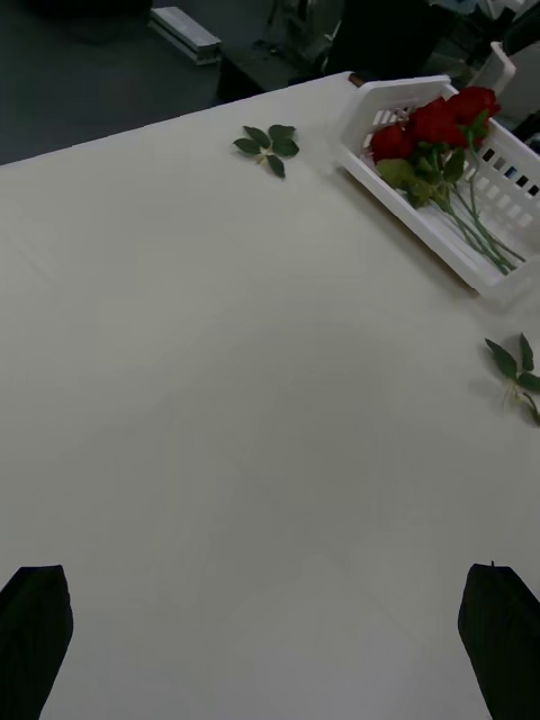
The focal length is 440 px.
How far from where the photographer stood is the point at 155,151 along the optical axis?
59.9cm

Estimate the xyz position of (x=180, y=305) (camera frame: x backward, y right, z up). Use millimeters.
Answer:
(-471, -93, 58)

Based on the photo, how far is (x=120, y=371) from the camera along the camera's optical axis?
40.8 centimetres

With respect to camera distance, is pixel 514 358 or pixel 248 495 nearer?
pixel 248 495

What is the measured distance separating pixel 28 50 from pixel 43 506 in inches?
94.34

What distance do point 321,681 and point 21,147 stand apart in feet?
6.290

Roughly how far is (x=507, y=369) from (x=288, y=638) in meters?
0.429

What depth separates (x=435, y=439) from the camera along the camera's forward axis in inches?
18.86

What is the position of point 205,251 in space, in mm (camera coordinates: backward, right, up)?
(-526, -74, 130)

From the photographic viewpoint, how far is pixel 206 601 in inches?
12.88

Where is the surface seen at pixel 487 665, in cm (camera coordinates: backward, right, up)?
(-9.2, 4.7, -6.5)

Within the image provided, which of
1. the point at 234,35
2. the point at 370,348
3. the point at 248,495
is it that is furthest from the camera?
the point at 234,35

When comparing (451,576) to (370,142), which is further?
(370,142)

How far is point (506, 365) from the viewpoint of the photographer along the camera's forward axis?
0.572m

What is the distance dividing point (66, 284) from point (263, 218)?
27.3cm

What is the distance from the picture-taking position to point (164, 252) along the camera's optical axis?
1.656 feet

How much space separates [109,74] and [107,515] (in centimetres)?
233.5

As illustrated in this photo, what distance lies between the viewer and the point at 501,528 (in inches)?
17.46

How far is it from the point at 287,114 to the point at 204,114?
165 millimetres

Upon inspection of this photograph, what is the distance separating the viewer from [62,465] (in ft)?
1.141

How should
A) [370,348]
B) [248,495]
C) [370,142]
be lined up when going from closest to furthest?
[248,495] → [370,348] → [370,142]

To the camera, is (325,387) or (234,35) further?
(234,35)

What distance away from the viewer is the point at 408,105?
760 mm
